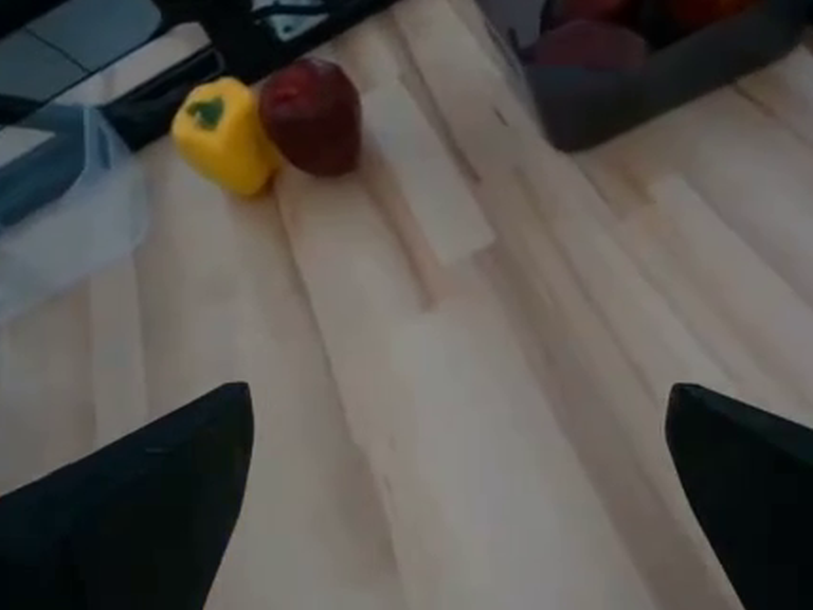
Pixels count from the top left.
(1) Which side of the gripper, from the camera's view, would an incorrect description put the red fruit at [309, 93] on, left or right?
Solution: right
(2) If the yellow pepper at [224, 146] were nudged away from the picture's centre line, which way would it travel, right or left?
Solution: left
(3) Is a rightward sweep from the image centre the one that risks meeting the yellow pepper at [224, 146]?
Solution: no
